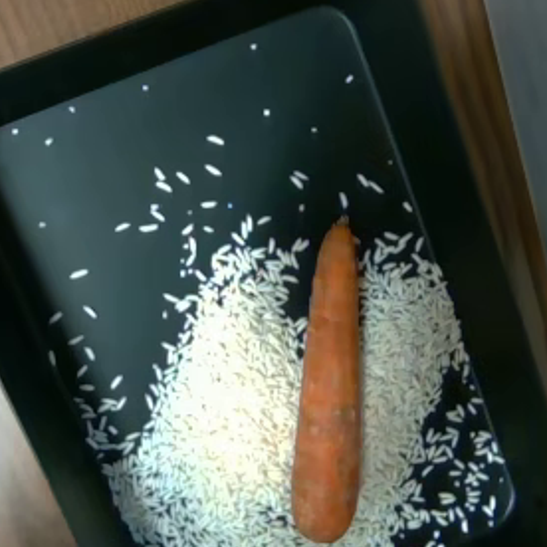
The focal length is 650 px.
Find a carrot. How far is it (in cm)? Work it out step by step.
Pixel: (329, 427)
Opposite edges: (323, 542), (338, 223)
Size in pixels = sqrt((338 - 323)^2 + (542 - 223)^2) = 319 px
Physical size: about 13.0 cm
Distance = focal length * physical size / size in pixels = 650 * 13.0 / 319 = 26.5 cm
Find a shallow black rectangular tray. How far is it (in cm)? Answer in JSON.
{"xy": [163, 84], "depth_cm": 25.6}
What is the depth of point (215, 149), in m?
0.262
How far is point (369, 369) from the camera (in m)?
0.281
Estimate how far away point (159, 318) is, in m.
0.266
